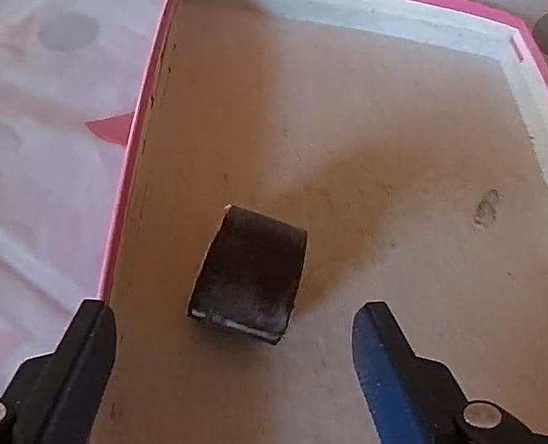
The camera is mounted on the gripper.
1. Depth-wise, which is further back, the spot at pixel (406, 196) or the spot at pixel (240, 8)?
The spot at pixel (240, 8)
2. Estimate the camera's range to the spot at pixel (53, 233).
6.8 inches
3. Which one is more distant from the lens: the spot at pixel (73, 399) or the spot at pixel (100, 292)?
The spot at pixel (100, 292)
4. At what distance from the camera does the spot at pixel (197, 71) appear?
8.7 inches
5. How far is the spot at pixel (197, 71) located from the spot at pixel (100, 292)?
4.8 inches
6. What depth would a depth sensor at the camera report for the spot at pixel (199, 361)?
6.2 inches
7. Q: distance between the spot at pixel (53, 233) and the spot at pixel (199, 361)?
2.7 inches
